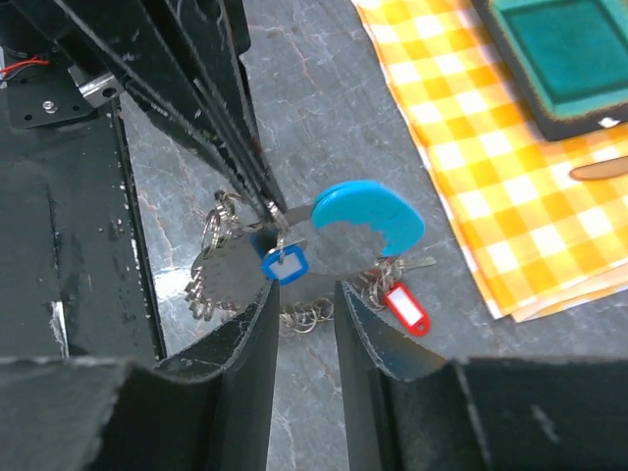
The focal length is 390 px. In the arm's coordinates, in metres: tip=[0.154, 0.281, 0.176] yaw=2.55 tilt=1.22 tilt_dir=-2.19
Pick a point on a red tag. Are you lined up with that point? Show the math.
Red tag: at (399, 299)
Going straight down, the gripper lands at: (293, 333)
Error right in the picture ≈ 0.082 m
Error up in the picture ≈ 0.025 m
Picture right, in the arm's axes = (cos(yaw), sin(yaw)) = (cos(2.55), sin(2.55)) = (-0.830, 0.558)
Picture up, in the arm's axes = (-sin(yaw), cos(yaw)) = (-0.558, -0.830)
Move = error right × picture right + error up × picture up = 0.082 × (-0.830, 0.558) + 0.025 × (-0.558, -0.830) = (-0.082, 0.025) m
Goal = tip + move = (0.154, 0.281) + (-0.082, 0.025) = (0.072, 0.306) m
Length of the move = √((-0.082)² + 0.025²) = 0.086 m
Lined up (within 0.02 m)? 0.086 ≥ 0.02, so no
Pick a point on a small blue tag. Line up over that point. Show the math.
Small blue tag: at (288, 270)
Going straight down, the gripper lands at: (293, 333)
Error right in the picture ≈ -0.007 m
Error up in the picture ≈ 0.017 m
Picture right, in the arm's axes = (cos(yaw), sin(yaw)) = (cos(2.55), sin(2.55)) = (-0.830, 0.558)
Picture up, in the arm's axes = (-sin(yaw), cos(yaw)) = (-0.558, -0.830)
Move = error right × picture right + error up × picture up = -0.007 × (-0.830, 0.558) + 0.017 × (-0.558, -0.830) = (-0.004, -0.018) m
Goal = tip + move = (0.154, 0.281) + (-0.004, -0.018) = (0.150, 0.263) m
Length of the move = √((-0.004)² + (-0.018)²) = 0.018 m
Lined up already (within 0.02 m)? 0.018 < 0.02, so yes
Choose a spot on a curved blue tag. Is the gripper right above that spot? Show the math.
Curved blue tag: at (360, 201)
Going straight down, the gripper lands at: (293, 333)
Error right in the picture ≈ 0.026 m
Error up in the picture ≈ 0.047 m
Picture right, in the arm's axes = (cos(yaw), sin(yaw)) = (cos(2.55), sin(2.55)) = (-0.830, 0.558)
Picture up, in the arm's axes = (-sin(yaw), cos(yaw)) = (-0.558, -0.830)
Move = error right × picture right + error up × picture up = 0.026 × (-0.830, 0.558) + 0.047 × (-0.558, -0.830) = (-0.048, -0.025) m
Goal = tip + move = (0.154, 0.281) + (-0.048, -0.025) = (0.106, 0.256) m
Length of the move = √((-0.048)² + (-0.025)²) = 0.054 m
Lined up (within 0.02 m)? 0.054 ≥ 0.02, so no
